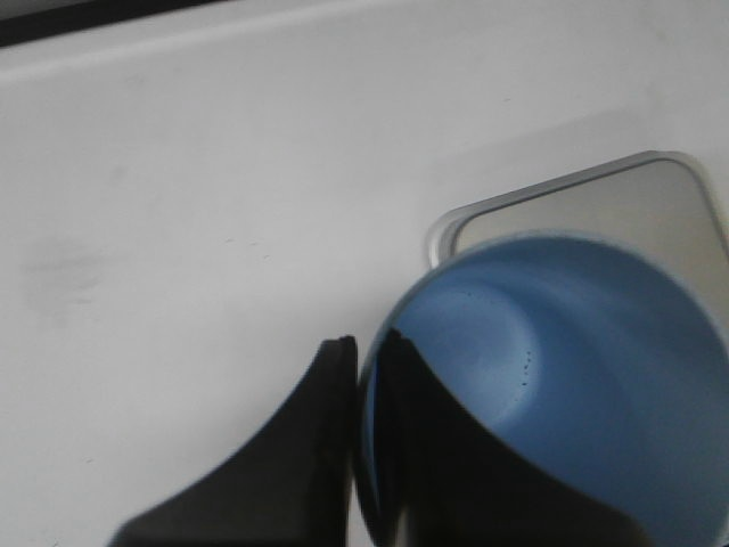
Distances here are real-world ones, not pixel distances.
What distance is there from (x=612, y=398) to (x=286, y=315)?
0.172 metres

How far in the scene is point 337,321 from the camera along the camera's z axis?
0.294 meters

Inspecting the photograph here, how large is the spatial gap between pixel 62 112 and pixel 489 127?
0.766ft

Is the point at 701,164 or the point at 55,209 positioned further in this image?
the point at 701,164

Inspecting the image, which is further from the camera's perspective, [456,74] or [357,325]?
[456,74]

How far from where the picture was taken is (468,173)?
0.315 meters

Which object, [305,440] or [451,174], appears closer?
[305,440]

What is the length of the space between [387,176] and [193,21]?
14.0 centimetres

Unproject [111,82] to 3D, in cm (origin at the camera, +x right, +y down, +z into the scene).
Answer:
(-13.8, -9.0, 30.5)

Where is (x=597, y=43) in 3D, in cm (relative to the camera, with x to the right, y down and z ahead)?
(13.9, -12.2, 33.8)

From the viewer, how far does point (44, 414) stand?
0.273m

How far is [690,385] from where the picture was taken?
148mm

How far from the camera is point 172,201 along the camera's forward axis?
297mm

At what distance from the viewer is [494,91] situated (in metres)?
0.326

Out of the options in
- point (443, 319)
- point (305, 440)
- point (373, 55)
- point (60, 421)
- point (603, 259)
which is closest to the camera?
point (305, 440)

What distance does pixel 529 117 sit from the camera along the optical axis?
0.325 metres

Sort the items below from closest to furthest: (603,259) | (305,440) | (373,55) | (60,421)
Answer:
1. (305,440)
2. (603,259)
3. (60,421)
4. (373,55)

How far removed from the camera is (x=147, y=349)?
28.3cm

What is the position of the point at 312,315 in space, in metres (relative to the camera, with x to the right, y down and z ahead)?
(-0.028, 0.035, 0.293)

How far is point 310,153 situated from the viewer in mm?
309

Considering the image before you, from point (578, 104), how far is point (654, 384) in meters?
0.217

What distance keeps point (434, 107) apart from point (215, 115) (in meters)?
0.123

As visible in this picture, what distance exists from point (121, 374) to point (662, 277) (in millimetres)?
248
